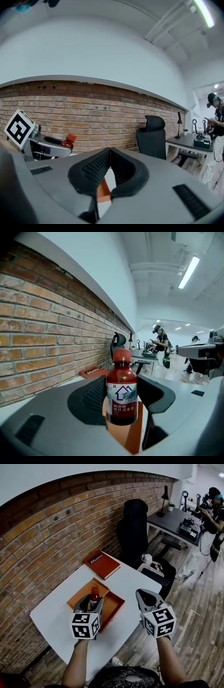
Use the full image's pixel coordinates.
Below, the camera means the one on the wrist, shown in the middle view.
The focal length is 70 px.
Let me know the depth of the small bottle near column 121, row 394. 6.6cm
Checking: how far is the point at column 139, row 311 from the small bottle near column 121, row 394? 293.8cm
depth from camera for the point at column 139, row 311 240.0cm
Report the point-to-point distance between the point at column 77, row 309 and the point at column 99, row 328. 28.8cm
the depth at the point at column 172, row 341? 323.2cm
